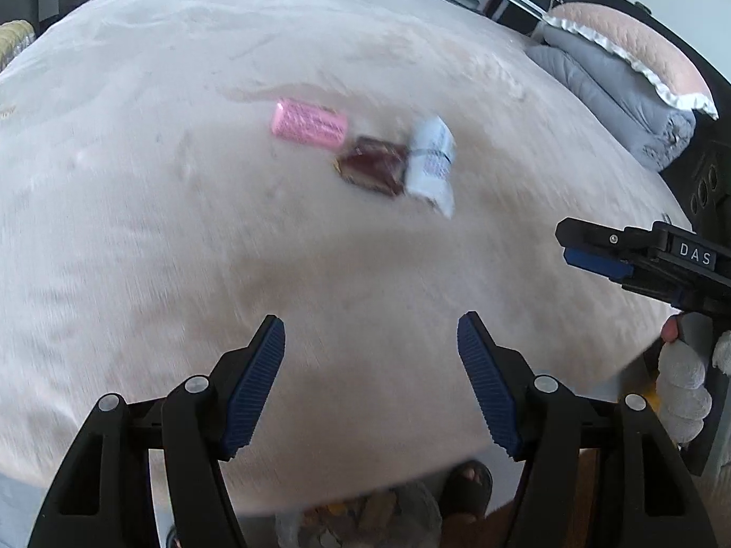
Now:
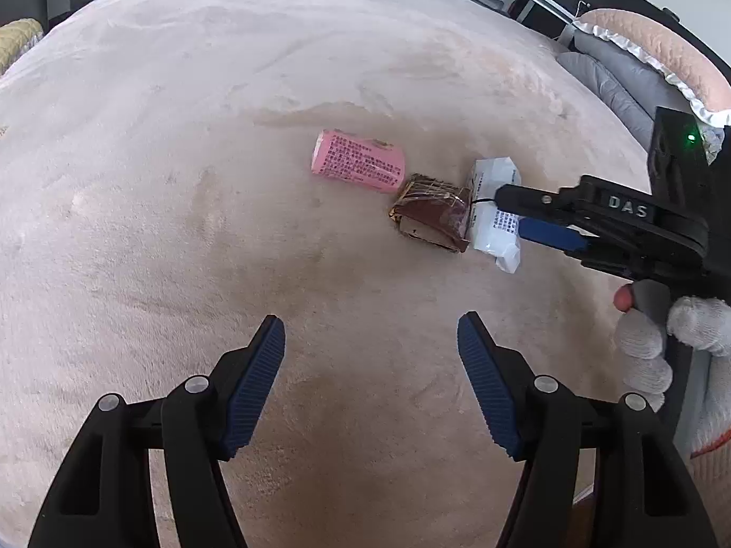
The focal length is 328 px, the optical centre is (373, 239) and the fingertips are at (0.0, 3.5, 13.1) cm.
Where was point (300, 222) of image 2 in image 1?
[259, 169]
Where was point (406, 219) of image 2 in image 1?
[347, 168]
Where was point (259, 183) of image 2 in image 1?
[228, 142]
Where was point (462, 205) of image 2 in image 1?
[397, 158]
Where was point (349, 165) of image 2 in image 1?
[300, 126]
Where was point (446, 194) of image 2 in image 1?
[384, 149]
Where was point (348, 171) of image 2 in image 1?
[299, 131]
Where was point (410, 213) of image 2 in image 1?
[351, 163]
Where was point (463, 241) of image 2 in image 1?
[398, 185]
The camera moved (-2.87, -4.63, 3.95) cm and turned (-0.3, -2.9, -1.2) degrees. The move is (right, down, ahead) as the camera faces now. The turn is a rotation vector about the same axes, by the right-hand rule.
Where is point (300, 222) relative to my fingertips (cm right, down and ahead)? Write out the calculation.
Same point in image 1: (259, 169)
Lens distortion: too large to triangulate
Depth: about 20.3 cm
Right of the camera = (x - centre x) * depth / focal length = (300 - 373) * 20.3 / 328 = -4.5 cm
Down from the camera = (y - centre y) * depth / focal length = (222 - 239) * 20.3 / 328 = -1.1 cm
From the fingertips = (right, down, depth) - fingertips = (-4.5, -1.1, 20.3) - (0.0, 3.5, 13.1) = (-4.5, -4.6, 7.2) cm
Is that point where the fingertips would close? no
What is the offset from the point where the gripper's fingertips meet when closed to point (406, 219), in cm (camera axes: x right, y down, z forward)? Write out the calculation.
Same point in image 1: (347, 168)
Lens distortion: small
Without the rotation = (347, 168) rotated by (0.3, 2.9, 1.2) degrees = (365, 166)
Shift in y = 166 - 219 = -53 px
Pixels from centre = 166 - 239 = -73 px
Depth = (focal length * move down - pixels from centre * move ahead) / shift = (328 * (-4.63) - (-73) * 3.95) / (-53) = (-1518.64 - (-288.35)) / (-53) = -1230.29 / (-53) = 23.2 cm
Right of the camera = (x - centre x) * depth / focal length = (406 - 373) * 23.2 / 328 = 2.3 cm
Down from the camera = (y - centre y) * depth / focal length = (219 - 239) * 23.2 / 328 = -1.4 cm
From the fingertips = (right, down, depth) - fingertips = (2.3, -1.4, 23.2) - (0.0, 3.5, 13.1) = (2.3, -4.9, 10.1) cm
Is that point where the fingertips would close? no
